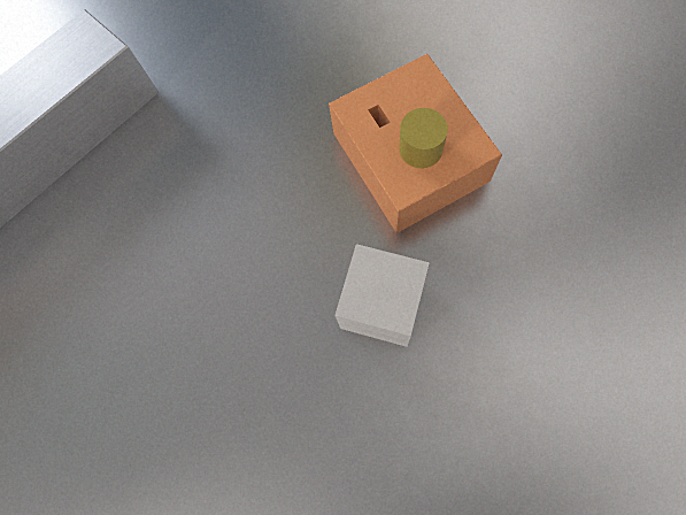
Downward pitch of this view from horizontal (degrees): 72
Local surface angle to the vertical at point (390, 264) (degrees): 90
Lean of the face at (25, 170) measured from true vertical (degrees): 0
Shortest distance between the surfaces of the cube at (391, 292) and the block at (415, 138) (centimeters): 2.2
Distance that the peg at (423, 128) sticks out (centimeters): 1.9
